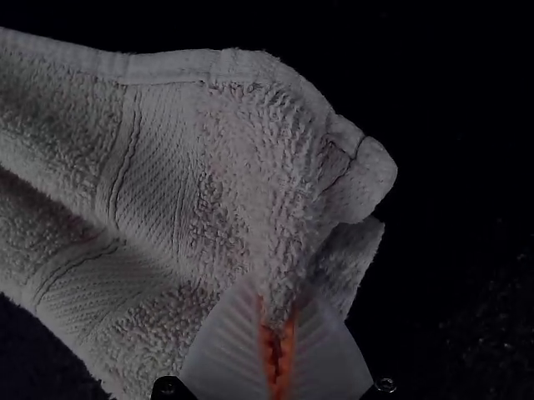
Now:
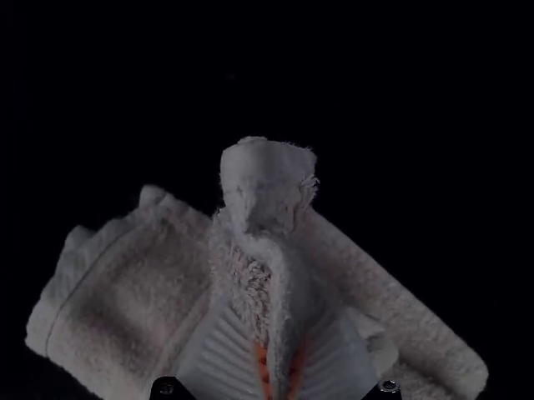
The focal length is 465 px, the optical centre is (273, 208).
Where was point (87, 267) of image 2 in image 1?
out of view
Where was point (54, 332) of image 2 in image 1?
out of view
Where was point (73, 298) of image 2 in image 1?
out of view
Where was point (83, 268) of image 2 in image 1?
out of view
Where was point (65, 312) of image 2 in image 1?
out of view
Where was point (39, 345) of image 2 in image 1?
out of view
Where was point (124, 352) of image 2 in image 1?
out of view
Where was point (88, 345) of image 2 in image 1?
out of view
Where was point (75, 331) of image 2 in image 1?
out of view
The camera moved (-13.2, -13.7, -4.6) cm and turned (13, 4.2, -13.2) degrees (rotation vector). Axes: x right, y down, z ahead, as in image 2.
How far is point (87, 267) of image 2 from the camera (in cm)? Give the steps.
Same point in image 1: out of view, so can't triangulate
Depth by eye ≈ 19.7 cm
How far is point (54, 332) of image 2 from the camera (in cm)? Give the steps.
Same point in image 1: out of view, so can't triangulate
Depth by eye ≈ 18.2 cm
